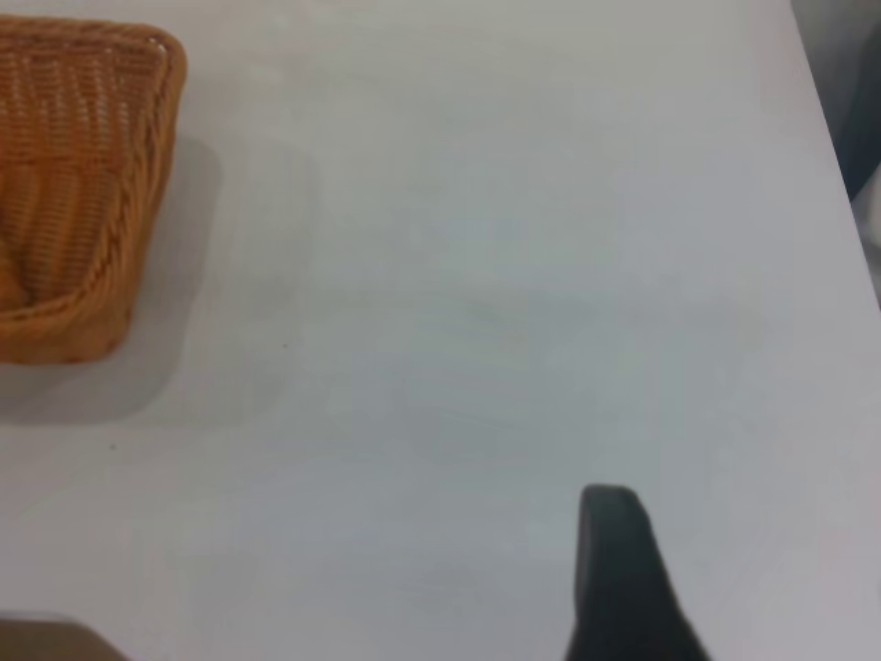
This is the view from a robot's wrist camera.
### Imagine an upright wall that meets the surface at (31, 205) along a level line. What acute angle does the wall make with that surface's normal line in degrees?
3°

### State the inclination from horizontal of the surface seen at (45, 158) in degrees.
45°

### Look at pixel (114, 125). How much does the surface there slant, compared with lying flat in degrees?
66°

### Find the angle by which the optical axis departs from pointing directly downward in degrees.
31°

